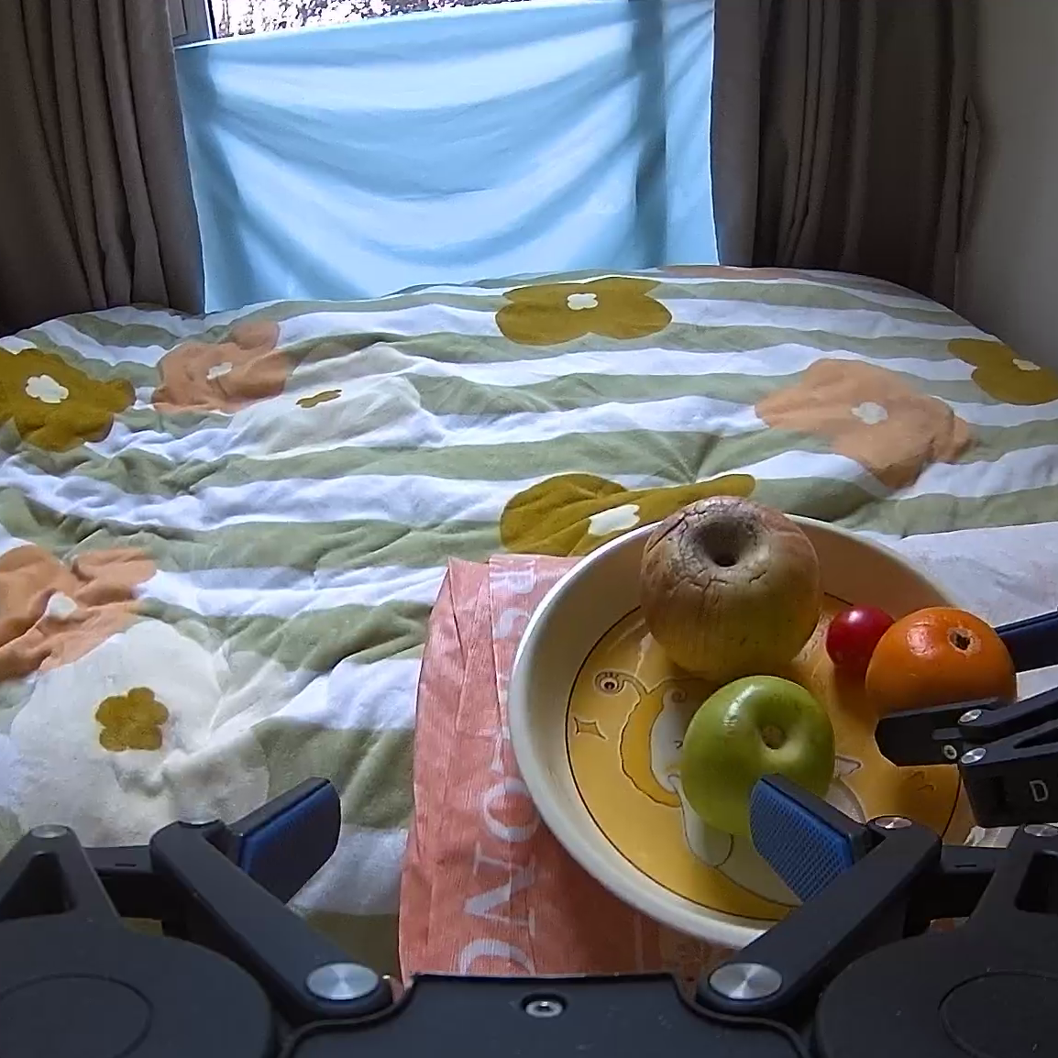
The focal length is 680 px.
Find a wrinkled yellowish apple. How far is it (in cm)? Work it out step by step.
Pixel: (729, 569)
Opposite edges: (640, 589), (820, 589)
Span in the image = 820 - 640 = 180 px
Physical span ≈ 6.8 cm
Depth = focal length × physical span / span in the image = 680 × 6.8 / 180 = 25.7 cm
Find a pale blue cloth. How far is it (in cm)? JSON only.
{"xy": [382, 156], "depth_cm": 113.2}
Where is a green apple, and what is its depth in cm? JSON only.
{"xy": [754, 727], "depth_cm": 20.1}
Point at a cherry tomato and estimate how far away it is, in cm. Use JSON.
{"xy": [856, 627], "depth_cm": 25.9}
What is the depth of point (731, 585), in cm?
23.4
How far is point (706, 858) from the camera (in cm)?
22.2
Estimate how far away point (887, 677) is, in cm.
21.4
